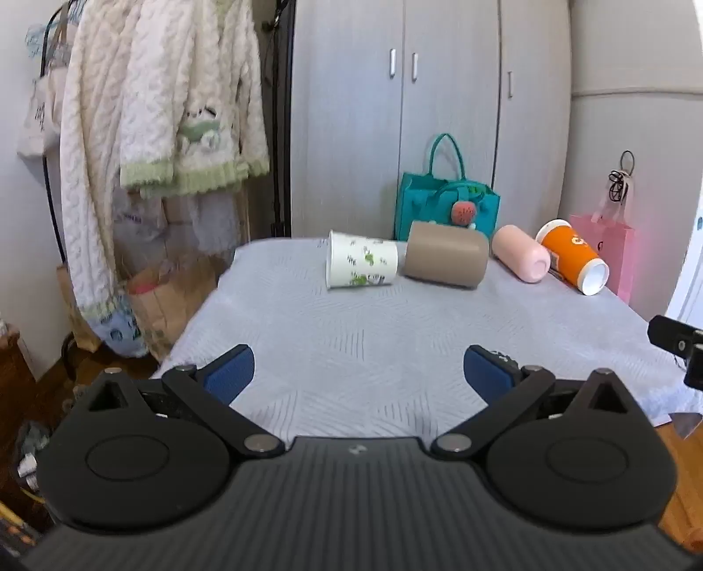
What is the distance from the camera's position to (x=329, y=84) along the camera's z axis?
0.897 metres

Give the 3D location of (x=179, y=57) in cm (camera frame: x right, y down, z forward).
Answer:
(-36.0, -43.7, 48.9)

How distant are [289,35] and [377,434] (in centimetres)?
105.3

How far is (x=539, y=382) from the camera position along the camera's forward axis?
0.081 m

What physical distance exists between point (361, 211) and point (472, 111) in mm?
521

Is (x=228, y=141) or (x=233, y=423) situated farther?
(x=228, y=141)

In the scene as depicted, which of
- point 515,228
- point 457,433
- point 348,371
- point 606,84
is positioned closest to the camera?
point 457,433

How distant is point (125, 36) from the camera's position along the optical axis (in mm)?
509

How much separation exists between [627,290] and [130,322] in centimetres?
162.1

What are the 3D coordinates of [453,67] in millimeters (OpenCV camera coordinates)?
(324, -682, 904)

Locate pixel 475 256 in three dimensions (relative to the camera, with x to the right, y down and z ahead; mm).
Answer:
(152, -19, 400)

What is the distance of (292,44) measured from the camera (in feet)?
2.683

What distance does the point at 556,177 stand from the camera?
110.6cm

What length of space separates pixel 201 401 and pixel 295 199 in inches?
39.82

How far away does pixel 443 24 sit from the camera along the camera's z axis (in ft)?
2.733

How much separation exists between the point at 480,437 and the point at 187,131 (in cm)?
75.4

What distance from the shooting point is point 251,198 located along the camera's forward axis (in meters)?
1.204

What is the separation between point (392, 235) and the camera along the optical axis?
1.119 meters

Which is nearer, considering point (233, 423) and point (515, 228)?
point (233, 423)

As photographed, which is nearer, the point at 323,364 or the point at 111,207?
the point at 323,364

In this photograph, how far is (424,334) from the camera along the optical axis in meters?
0.323

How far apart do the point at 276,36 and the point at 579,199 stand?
1349 mm

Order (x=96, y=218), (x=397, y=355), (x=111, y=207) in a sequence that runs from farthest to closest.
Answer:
(x=111, y=207), (x=96, y=218), (x=397, y=355)
